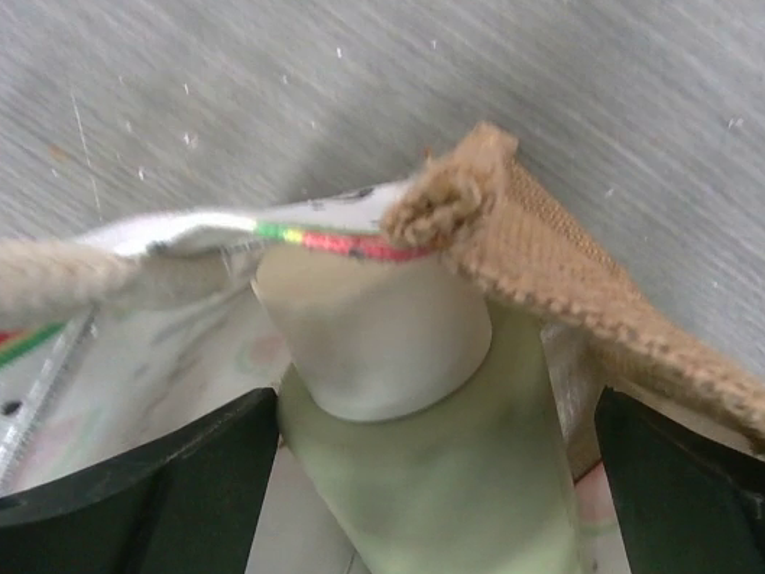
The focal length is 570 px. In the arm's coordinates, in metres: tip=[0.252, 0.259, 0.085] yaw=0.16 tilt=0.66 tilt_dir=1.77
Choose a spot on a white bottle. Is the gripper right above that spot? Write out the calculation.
White bottle: pixel (418, 421)
Spot straight below the gripper: (436, 402)
Error right in the picture ≈ -0.003 m
Error up in the picture ≈ 0.005 m, ignoring height (the point only appears below the landing spot because of the viewpoint)
Picture right, in the arm's axes = (cos(yaw), sin(yaw)) = (cos(0.16), sin(0.16)) = (0.987, 0.159)
Picture up, in the arm's axes = (-sin(yaw), cos(yaw)) = (-0.159, 0.987)
Move = error right × picture right + error up × picture up = -0.003 × (0.987, 0.159) + 0.005 × (-0.159, 0.987) = (-0.004, 0.004) m
New position = tip + move = (0.252, 0.259) + (-0.004, 0.004) = (0.248, 0.263) m
Distance to move = √((-0.004)² + 0.004²) = 0.006 m
Lined up (within 0.02 m)? 0.006 < 0.02, so yes
